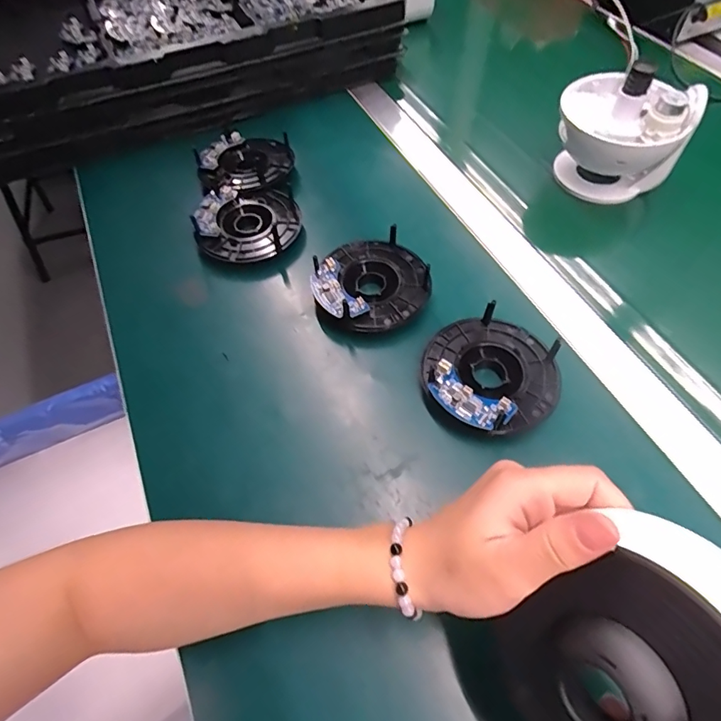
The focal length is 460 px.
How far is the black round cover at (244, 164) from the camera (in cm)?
49.3
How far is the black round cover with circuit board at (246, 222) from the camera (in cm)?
45.3
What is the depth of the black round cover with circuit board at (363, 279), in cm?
40.7
